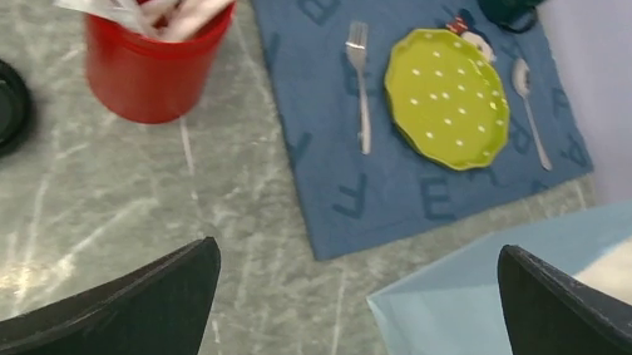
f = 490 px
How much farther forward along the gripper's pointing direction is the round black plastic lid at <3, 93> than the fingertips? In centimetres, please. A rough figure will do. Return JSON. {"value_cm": 24}
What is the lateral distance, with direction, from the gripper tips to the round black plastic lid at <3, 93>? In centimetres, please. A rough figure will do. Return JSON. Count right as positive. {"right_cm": -31}
